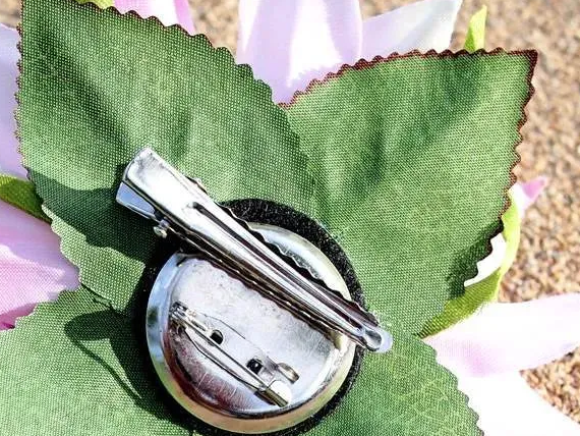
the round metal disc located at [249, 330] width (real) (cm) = 3.1
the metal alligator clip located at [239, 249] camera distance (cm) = 27.6
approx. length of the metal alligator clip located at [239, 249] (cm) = 4.5
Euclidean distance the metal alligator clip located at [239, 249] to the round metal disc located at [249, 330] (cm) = 1.3
